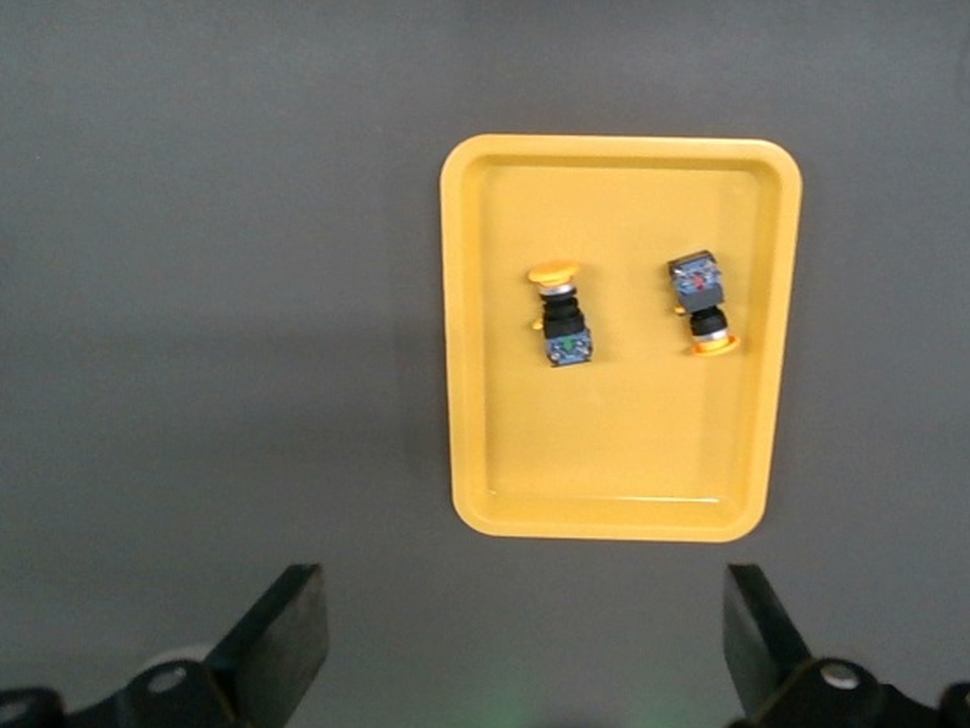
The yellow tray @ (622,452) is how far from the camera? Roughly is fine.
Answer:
60 cm
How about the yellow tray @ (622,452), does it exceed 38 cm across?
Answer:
nope
